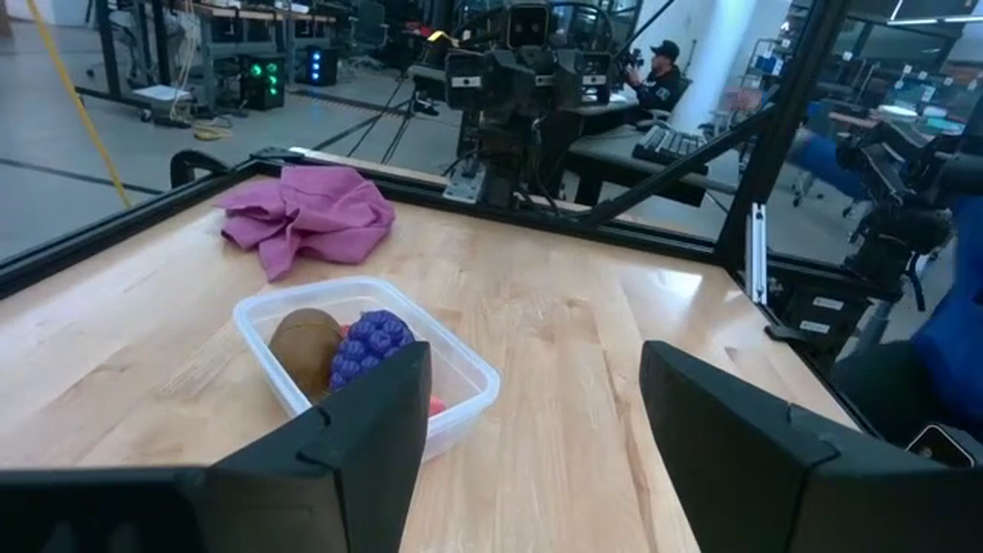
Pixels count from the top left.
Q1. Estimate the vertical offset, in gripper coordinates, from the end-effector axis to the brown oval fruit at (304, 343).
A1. 9.7 centimetres down

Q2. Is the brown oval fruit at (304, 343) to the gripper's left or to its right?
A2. left

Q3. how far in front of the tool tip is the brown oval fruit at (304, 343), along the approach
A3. 20.1 centimetres

